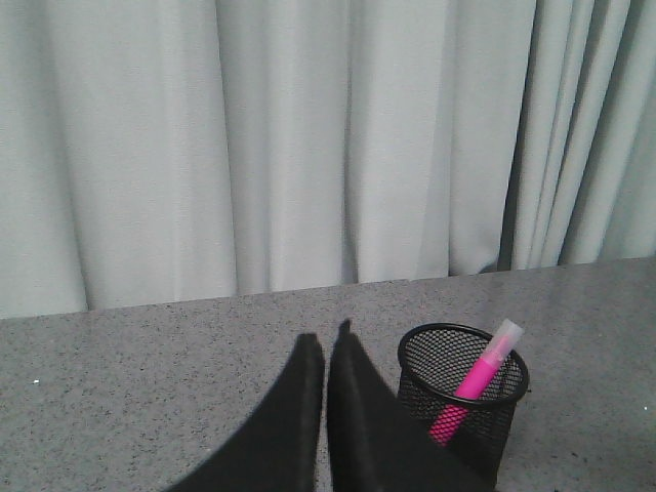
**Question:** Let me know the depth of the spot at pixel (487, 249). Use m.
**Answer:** 0.726 m.

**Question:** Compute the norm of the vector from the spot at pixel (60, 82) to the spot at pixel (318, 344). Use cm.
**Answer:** 47.5 cm.

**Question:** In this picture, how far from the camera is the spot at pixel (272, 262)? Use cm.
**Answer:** 60.1 cm.

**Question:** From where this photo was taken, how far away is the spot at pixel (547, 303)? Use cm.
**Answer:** 62.8 cm.

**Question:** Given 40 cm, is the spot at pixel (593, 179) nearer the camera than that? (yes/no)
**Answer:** No.

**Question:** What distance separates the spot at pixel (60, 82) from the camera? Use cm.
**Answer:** 47.7 cm.

